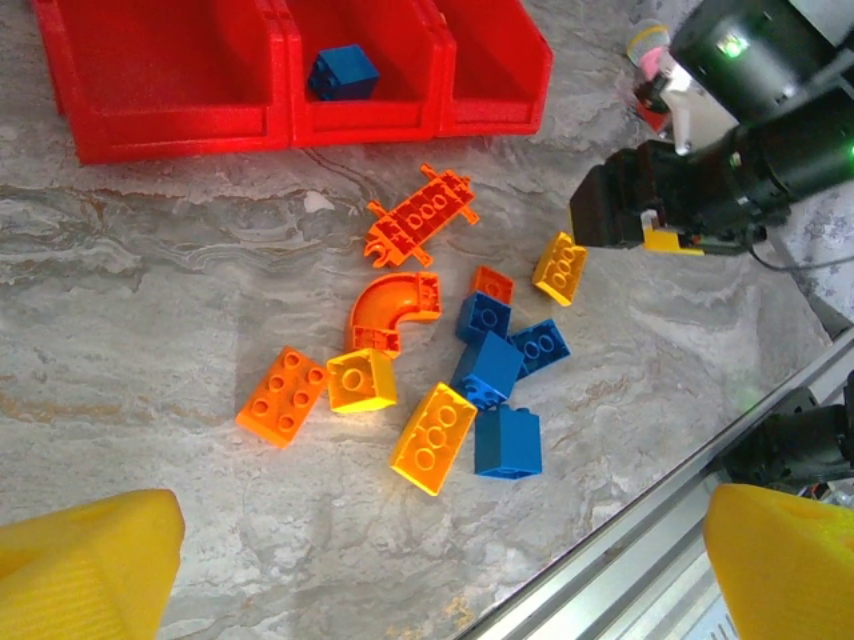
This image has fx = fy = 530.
Suppose a detector swapped the horizontal pixel positions of the yellow lego located at 434,434 and the orange brick located at 274,414, with x growing rightward. Would the x-value it gives the orange brick located at 274,414 be too large or too small? -> too large
If a detector's box slid from the yellow lego located at 434,434 onto the orange brick located at 274,414 by mistake, did it slide left or right? -> left
